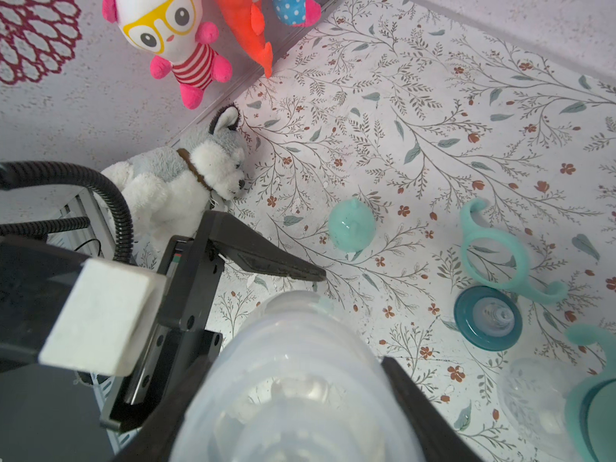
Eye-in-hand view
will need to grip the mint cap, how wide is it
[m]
I'd estimate 0.065 metres.
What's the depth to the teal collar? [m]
It's about 0.284 metres away.
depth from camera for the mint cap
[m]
Maybe 0.338 metres.
